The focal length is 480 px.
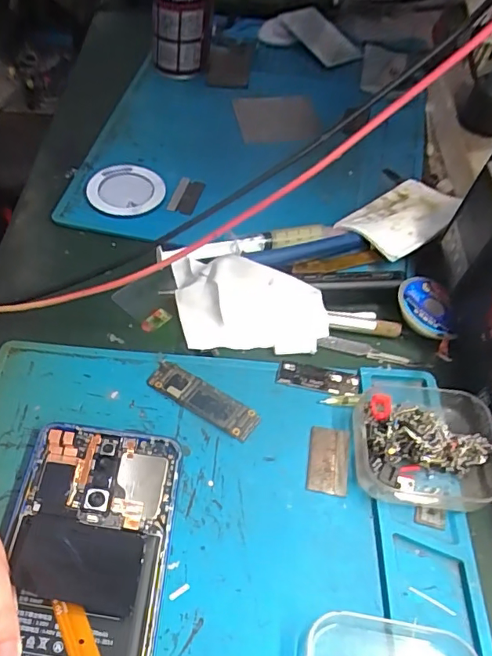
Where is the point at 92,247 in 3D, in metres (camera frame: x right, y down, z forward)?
(-0.109, -0.049, 0.345)

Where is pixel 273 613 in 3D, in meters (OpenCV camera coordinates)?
(0.013, 0.125, 0.190)

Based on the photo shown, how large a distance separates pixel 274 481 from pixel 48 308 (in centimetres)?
16.7

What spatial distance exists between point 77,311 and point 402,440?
195mm

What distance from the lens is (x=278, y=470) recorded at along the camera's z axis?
24.1 cm

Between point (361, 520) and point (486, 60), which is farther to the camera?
point (486, 60)

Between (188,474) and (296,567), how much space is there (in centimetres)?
6.8

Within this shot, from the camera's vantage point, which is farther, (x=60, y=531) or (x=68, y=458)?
(x=68, y=458)

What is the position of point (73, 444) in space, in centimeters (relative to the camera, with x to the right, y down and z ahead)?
(-8.8, 6.0, 22.6)

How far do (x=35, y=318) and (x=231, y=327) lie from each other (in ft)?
0.39

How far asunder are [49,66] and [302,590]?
101.9 cm

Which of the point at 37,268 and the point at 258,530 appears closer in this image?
the point at 258,530

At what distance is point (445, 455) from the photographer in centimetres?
24.6

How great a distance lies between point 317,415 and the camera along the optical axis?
10.65 inches

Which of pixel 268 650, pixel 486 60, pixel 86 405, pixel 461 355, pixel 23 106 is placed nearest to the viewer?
pixel 268 650

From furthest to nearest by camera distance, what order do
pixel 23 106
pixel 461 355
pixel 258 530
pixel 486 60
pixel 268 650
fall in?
pixel 23 106 → pixel 486 60 → pixel 461 355 → pixel 258 530 → pixel 268 650

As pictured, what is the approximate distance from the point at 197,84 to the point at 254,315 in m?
0.28

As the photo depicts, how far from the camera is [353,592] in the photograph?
20.5cm

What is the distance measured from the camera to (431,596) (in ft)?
0.69

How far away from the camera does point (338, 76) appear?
519 mm

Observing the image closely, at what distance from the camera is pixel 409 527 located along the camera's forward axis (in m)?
0.23

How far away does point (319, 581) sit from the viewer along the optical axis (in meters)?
0.20

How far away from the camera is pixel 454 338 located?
0.31 metres
